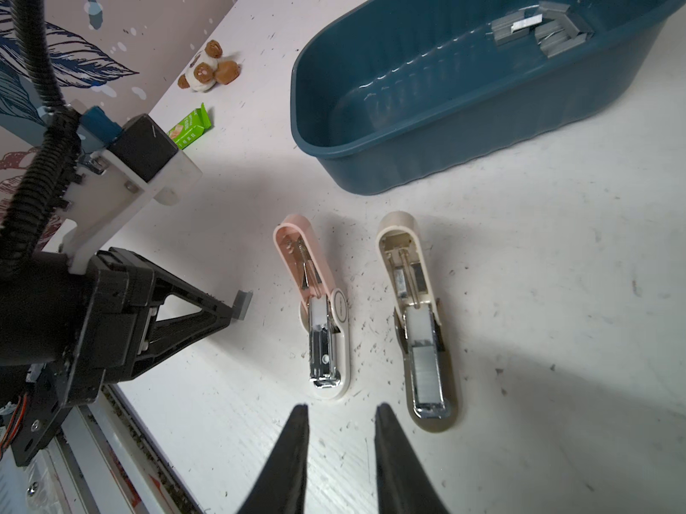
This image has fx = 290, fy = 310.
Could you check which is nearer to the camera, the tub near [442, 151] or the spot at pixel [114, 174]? spot at pixel [114, 174]
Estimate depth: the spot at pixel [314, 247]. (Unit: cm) 18.4
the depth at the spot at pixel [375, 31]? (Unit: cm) 27.0
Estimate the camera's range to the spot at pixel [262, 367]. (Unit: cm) 22.2
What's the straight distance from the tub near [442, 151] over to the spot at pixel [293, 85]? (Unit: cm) 14.1
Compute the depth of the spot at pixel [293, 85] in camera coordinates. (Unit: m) 0.248
